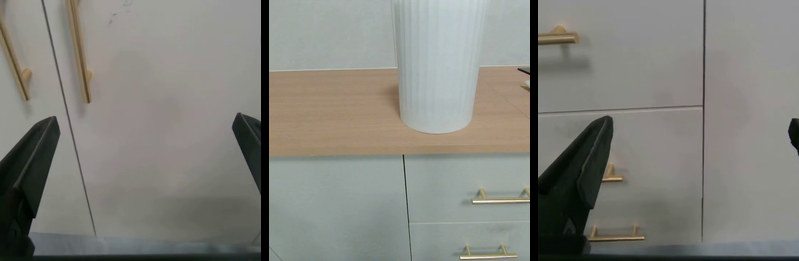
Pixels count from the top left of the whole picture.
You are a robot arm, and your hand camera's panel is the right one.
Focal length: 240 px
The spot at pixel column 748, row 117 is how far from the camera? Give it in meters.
Approximately 0.29 m.

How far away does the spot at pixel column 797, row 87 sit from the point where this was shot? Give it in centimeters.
Roughly 26 cm from the viewpoint.

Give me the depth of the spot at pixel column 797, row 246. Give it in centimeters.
Its depth is about 64 cm.

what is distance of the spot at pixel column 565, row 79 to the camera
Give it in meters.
I'd say 0.27 m.

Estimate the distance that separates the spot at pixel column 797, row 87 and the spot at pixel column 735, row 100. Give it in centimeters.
Approximately 7 cm.

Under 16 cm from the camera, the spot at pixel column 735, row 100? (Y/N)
N

